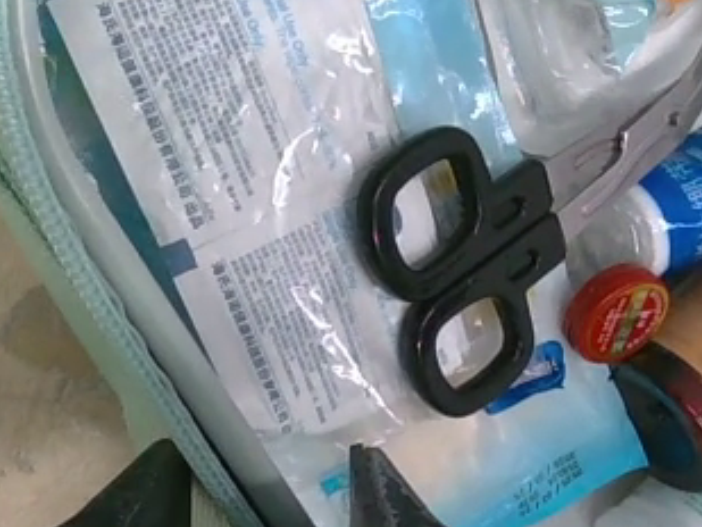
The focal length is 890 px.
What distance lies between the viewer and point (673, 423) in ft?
0.734

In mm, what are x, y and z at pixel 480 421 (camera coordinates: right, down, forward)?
(31, 38, 211)

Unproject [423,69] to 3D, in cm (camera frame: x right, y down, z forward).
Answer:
(1.4, -3.8, 17.9)

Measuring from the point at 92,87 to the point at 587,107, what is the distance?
114 mm

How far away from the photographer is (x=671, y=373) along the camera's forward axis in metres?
0.220

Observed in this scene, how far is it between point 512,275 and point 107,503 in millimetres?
108

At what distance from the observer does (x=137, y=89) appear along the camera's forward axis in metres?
0.152

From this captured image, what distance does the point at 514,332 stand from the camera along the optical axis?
0.197 m

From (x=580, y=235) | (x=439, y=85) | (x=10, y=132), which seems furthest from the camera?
(x=580, y=235)

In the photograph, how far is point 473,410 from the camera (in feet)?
0.633

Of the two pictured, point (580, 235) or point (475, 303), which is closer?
point (475, 303)

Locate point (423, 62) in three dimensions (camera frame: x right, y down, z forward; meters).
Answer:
(0.014, -0.040, 0.179)

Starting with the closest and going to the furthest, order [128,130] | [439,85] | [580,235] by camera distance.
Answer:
[128,130] < [439,85] < [580,235]

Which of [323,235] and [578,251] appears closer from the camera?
[323,235]

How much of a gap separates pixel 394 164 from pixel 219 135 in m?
0.034

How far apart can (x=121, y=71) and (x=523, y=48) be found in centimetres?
8.9

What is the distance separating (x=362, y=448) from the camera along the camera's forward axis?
0.451 feet

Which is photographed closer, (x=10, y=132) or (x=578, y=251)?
(x=10, y=132)

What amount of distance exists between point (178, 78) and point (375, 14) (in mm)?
42

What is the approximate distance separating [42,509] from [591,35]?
160 mm

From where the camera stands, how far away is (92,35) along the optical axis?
0.149 m

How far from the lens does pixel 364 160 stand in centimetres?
17.1

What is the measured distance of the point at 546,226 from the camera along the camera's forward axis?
0.640 feet
